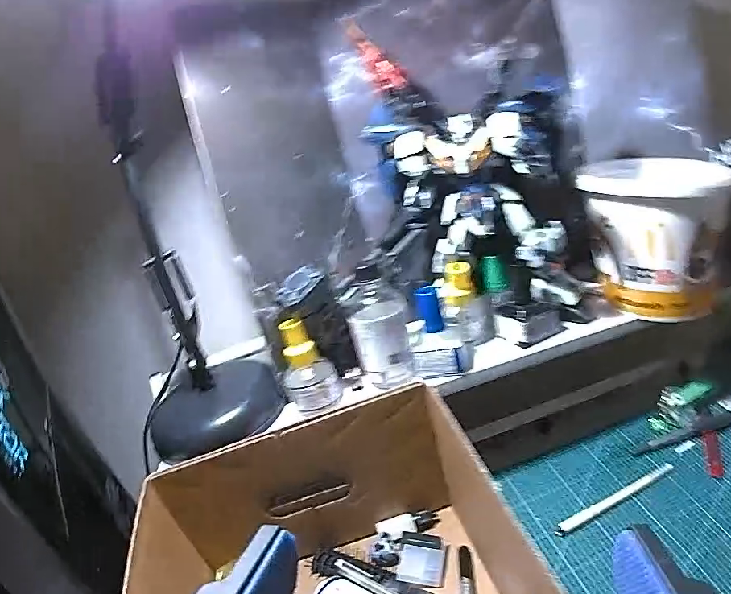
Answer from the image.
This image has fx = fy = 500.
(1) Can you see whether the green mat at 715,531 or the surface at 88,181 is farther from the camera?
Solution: The surface at 88,181
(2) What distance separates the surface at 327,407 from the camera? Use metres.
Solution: Around 0.433 m
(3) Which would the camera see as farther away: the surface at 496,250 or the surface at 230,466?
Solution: The surface at 496,250
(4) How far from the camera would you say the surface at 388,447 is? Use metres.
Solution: Around 0.429 m
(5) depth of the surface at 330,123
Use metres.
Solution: Around 0.503 m
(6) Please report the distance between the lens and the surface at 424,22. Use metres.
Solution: Around 0.492 m
